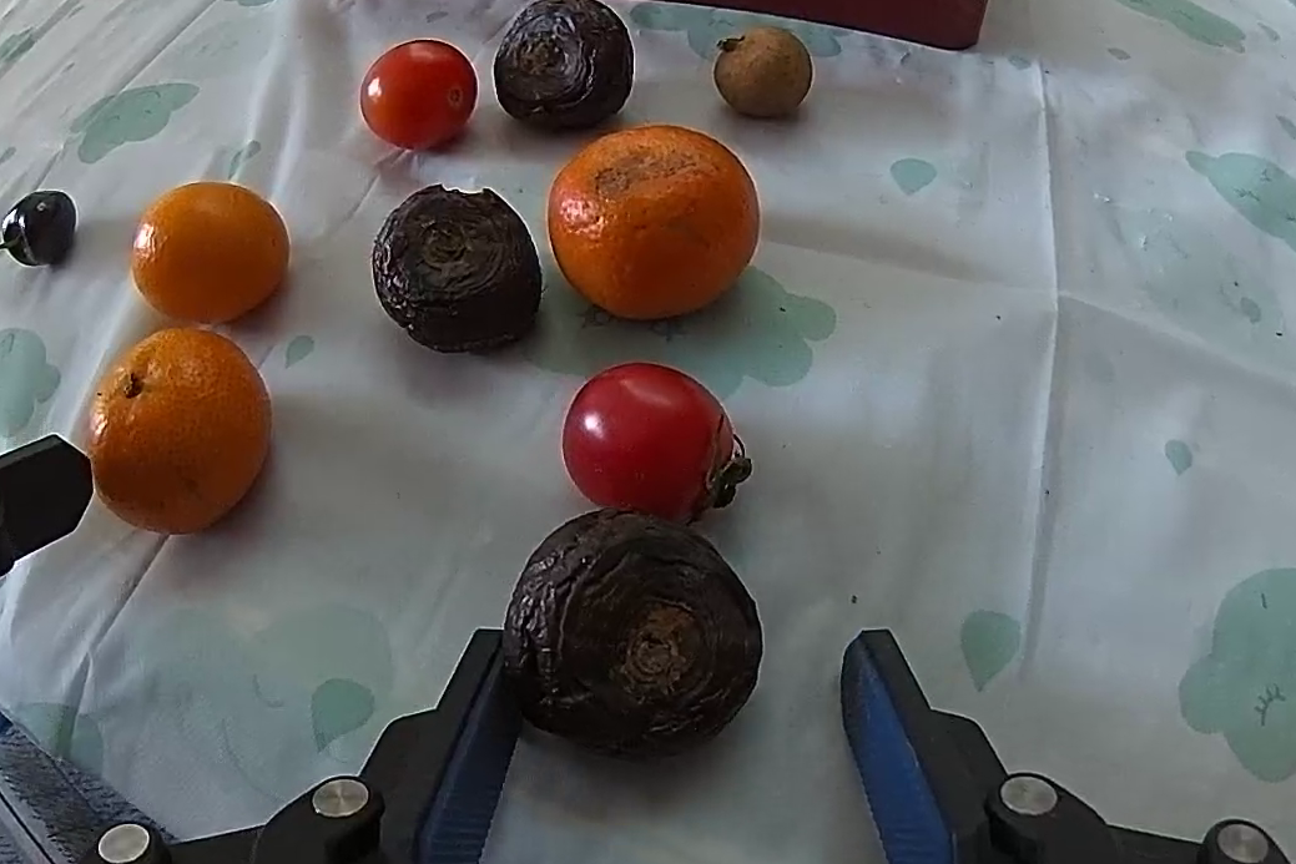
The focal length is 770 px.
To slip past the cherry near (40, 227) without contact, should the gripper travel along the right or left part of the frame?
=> right
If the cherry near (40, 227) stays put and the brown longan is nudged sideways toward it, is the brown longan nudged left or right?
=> left
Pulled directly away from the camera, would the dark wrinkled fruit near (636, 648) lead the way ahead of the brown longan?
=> no
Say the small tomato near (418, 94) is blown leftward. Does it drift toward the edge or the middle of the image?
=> the edge
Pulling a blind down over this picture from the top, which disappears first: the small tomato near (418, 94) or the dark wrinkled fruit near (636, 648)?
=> the small tomato
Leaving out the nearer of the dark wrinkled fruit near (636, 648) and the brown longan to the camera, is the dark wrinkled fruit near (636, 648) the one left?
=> no
